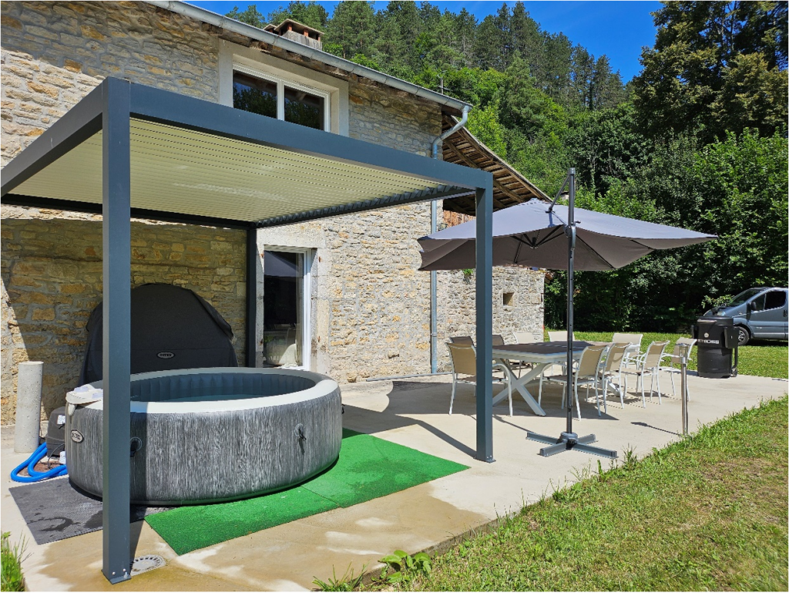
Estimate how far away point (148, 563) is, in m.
2.55
